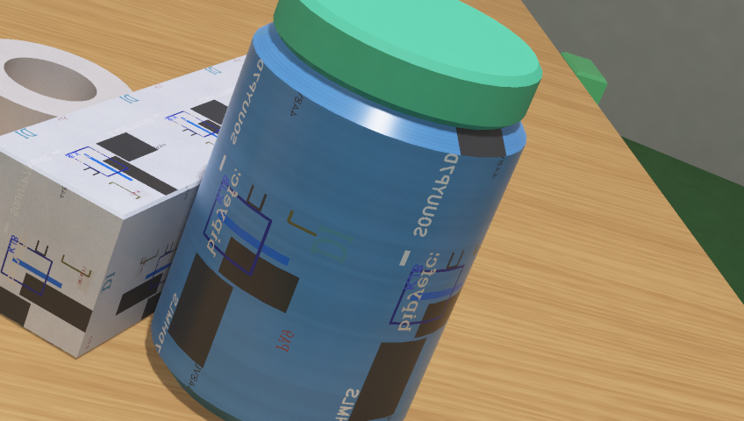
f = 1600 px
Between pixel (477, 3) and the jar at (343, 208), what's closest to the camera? The jar at (343, 208)
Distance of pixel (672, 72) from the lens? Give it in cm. 381.4 centimetres
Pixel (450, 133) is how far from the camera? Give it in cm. 38.8 centimetres
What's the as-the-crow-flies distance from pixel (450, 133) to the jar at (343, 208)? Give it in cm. 3.2 centimetres
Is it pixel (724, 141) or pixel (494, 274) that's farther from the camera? Pixel (724, 141)
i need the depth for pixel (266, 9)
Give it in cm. 76.2 centimetres
